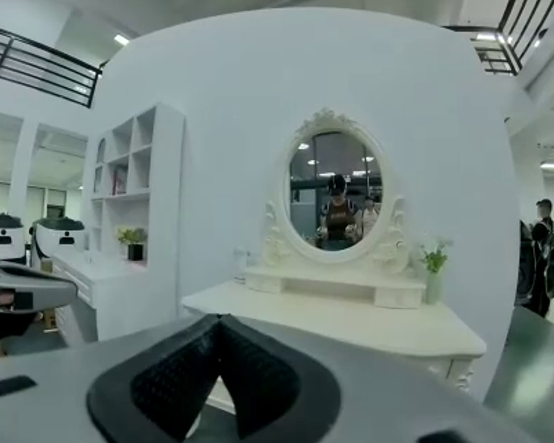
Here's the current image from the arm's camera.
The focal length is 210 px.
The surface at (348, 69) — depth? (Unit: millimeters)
about 975 mm
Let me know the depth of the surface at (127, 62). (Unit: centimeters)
about 185.8 cm
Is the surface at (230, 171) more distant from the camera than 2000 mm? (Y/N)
N
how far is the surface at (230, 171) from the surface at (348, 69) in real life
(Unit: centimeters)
about 87.8 cm
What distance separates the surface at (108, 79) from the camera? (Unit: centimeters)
about 206.3 cm
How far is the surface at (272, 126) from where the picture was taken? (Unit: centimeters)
about 110.9 cm
